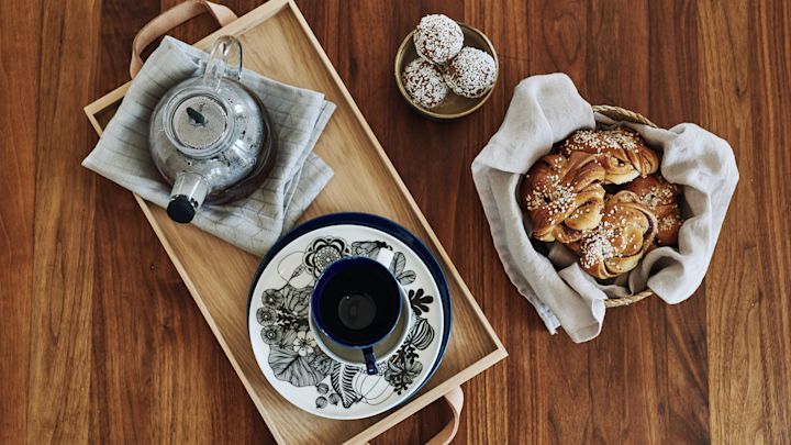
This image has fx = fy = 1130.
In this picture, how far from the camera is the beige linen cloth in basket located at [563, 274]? The beige linen cloth in basket located at [563, 274] sits about 1.167 m away.
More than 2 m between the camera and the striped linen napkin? No.
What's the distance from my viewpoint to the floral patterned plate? Estimated at 1.133 m.
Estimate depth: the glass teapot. Somewhere near 1.042 m.
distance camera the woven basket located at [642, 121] The depth is 1.175 m.
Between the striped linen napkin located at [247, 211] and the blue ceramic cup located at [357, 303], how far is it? approx 0.156 m
